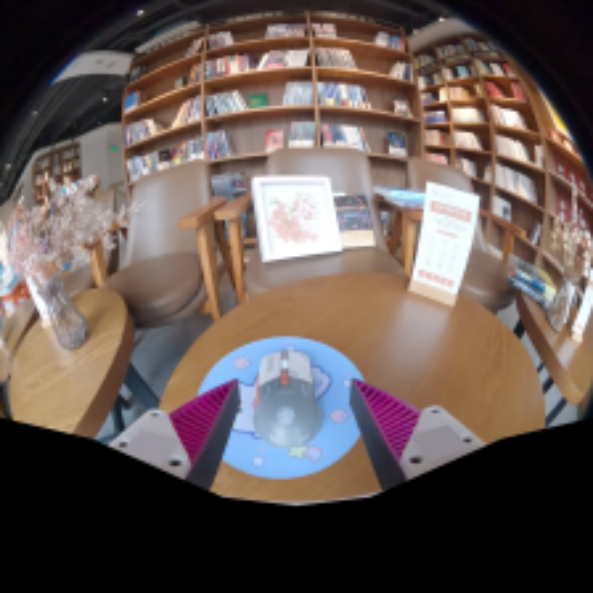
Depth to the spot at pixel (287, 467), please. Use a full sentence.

Measured from the camera, the spot at pixel (287, 467) is 17.8 cm away.

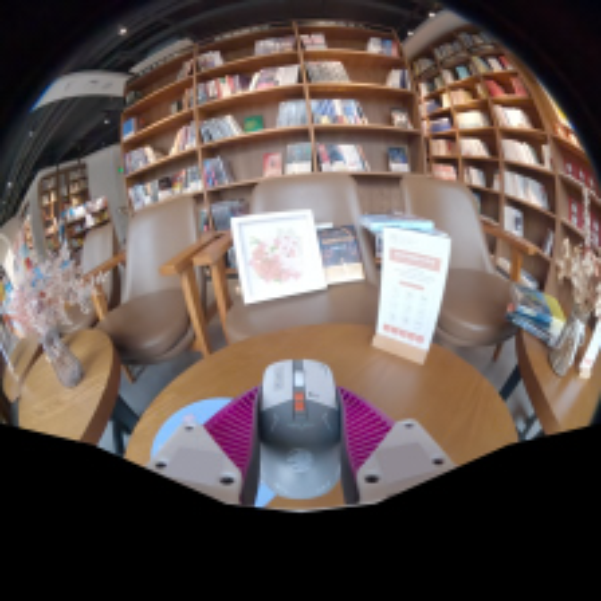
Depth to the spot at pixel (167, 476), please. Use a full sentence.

Measured from the camera, the spot at pixel (167, 476) is 5.4 cm away.

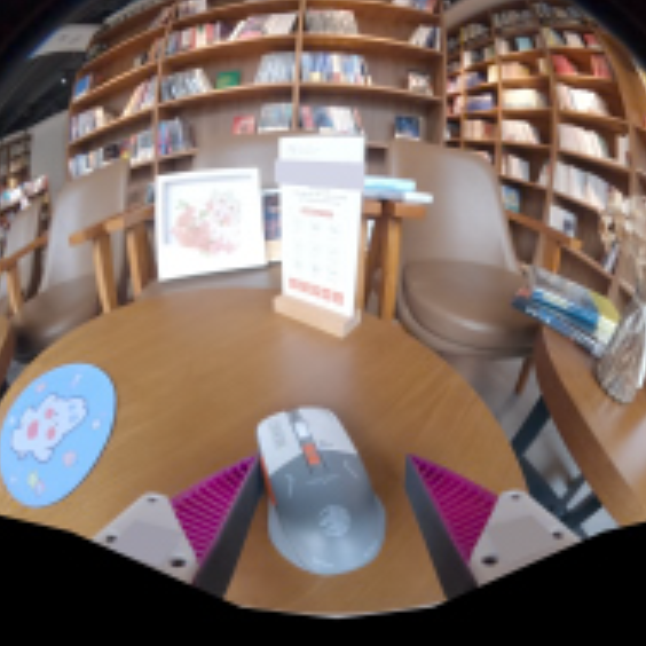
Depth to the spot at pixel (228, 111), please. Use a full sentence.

Measured from the camera, the spot at pixel (228, 111) is 155.7 cm away.

